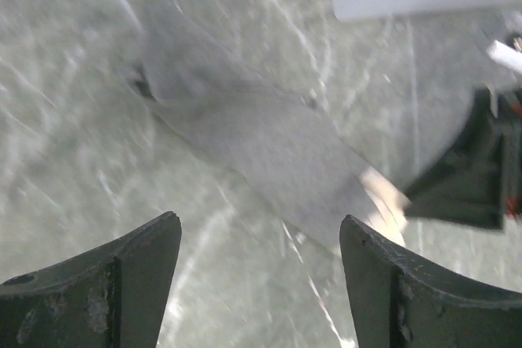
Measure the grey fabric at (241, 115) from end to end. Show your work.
True span ~ 24.8 cm
Edges: (145, 37), (367, 218)
Span in the image = sqrt((367 - 145)**2 + (218 - 37)**2) = 286 px
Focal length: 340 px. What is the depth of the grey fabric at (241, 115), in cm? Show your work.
Distance = focal length * true span / span in the image = 340 * 24.8 / 286 = 29.5 cm
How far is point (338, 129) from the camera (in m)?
0.318
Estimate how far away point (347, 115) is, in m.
0.321
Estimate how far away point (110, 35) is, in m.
0.245
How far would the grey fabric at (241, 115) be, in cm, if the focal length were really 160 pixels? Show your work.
Distance = focal length * true span / span in the image = 160 * 24.8 / 286 = 13.9 cm
